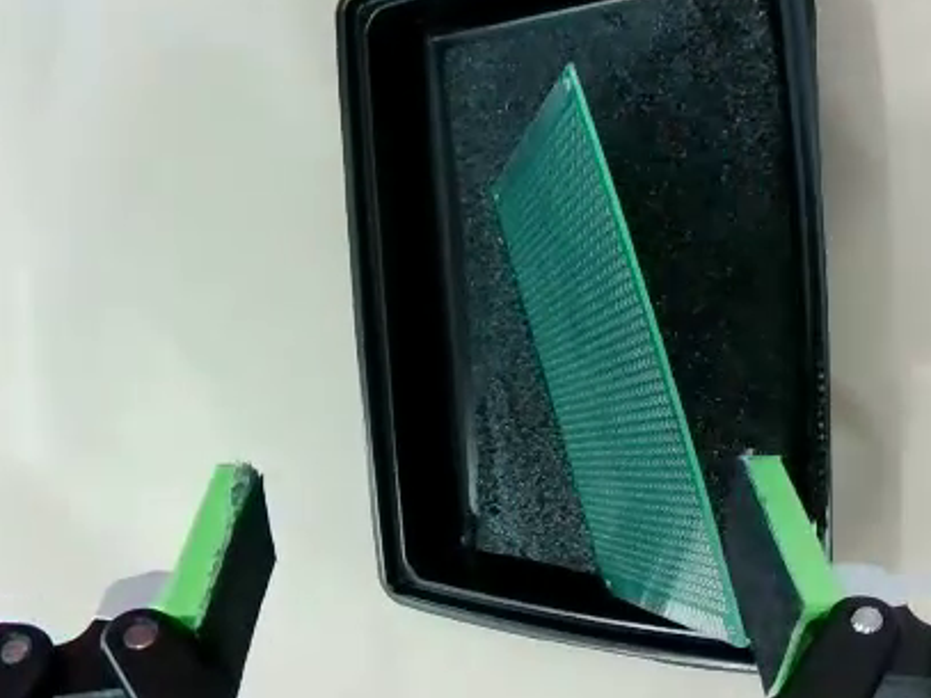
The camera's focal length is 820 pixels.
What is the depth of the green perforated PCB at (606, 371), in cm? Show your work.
Real span: about 13.3 cm
Endpoints: (535, 120), (679, 624)
Apparent span = sqrt((679 - 535)^2 + (624 - 120)^2) = 524 px
Distance = focal length * real span / apparent span = 820 * 13.3 / 524 = 20.8 cm
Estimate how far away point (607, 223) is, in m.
0.181
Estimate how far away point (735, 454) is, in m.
0.197
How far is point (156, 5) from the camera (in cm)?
34.4
